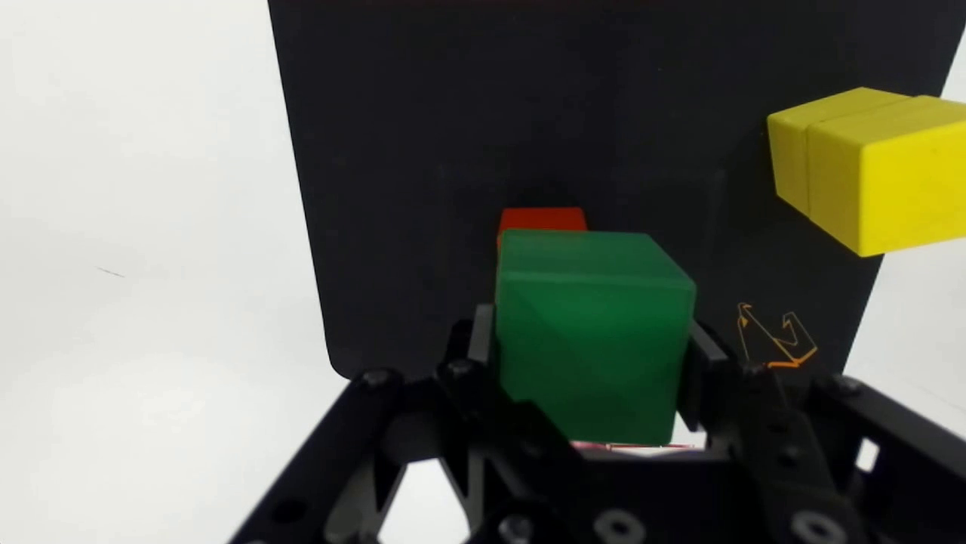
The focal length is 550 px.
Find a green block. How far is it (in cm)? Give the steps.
Location: (595, 292)
Edge pixels: (496, 331), (687, 341)
Apparent size = sqrt((687 - 496)^2 + (341 - 331)^2) = 191 px
Real size: about 5.1 cm
Depth = focal length * real size / apparent size = 550 * 5.1 / 191 = 14.7 cm
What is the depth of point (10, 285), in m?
0.43
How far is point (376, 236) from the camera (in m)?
0.38
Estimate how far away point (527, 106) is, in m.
0.33
